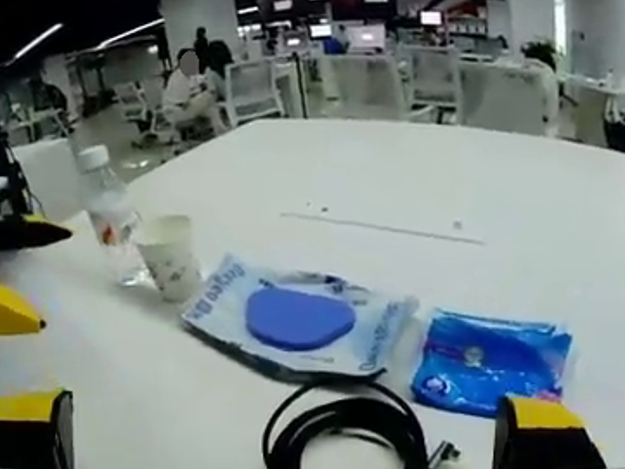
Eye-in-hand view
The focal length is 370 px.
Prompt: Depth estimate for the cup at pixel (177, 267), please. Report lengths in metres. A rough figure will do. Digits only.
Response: 0.38

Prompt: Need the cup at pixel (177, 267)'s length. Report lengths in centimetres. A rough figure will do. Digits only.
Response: 10

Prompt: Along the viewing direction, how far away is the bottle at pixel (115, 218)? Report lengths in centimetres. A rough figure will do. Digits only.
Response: 40

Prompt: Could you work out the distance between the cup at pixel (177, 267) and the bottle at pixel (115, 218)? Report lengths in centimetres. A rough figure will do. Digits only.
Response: 10

